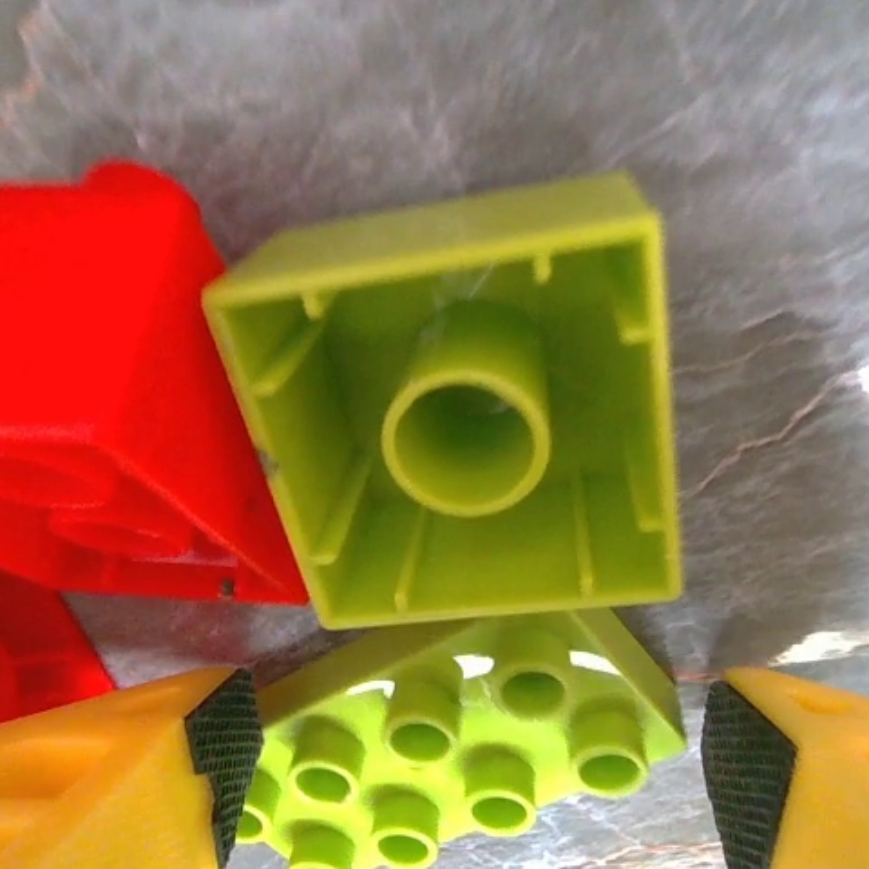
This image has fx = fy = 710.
Q1. in the frame, does the glossy red brick at column 62, row 399 sit left or right of the studded yellow-green plastic brick at column 460, row 734?
A1. left

Q2. Reply with right or left: which side of the hollow square yellow-green brick at column 460, row 417 is the glossy red brick at column 62, row 399 on in the image?
A2. left

Q3. Image-space vertical direction of the studded yellow-green plastic brick at column 460, row 734 relative to the hollow square yellow-green brick at column 460, row 417: up or down?
A3. down

Q4. Is the glossy red brick at column 62, row 399 farther from the camera or closer to it than the studded yellow-green plastic brick at column 460, row 734?
A4. closer

Q5. Which is it for the glossy red brick at column 62, row 399 to reach the hollow square yellow-green brick at column 460, row 417: farther from the camera, or closer to it?
A5. farther

